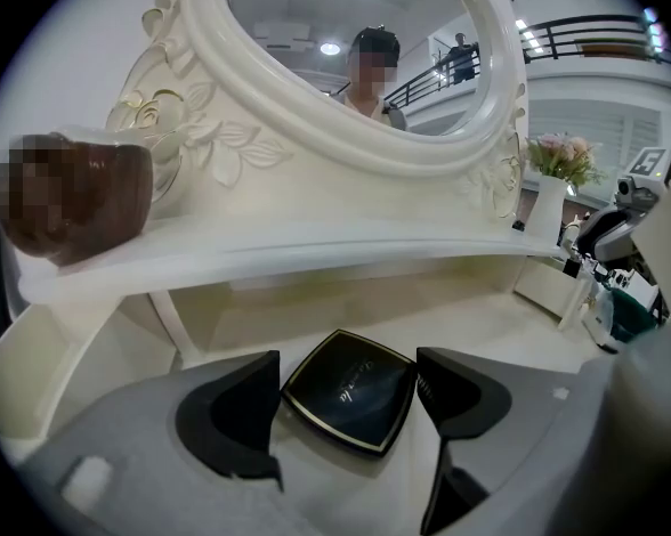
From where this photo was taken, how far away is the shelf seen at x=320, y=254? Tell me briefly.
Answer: Depth: 0.079 meters.
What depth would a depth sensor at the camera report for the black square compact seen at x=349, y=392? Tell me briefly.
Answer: I'd estimate 0.098 meters.
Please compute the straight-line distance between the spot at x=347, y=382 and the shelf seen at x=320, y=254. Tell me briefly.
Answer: Roughly 0.082 meters in a straight line.
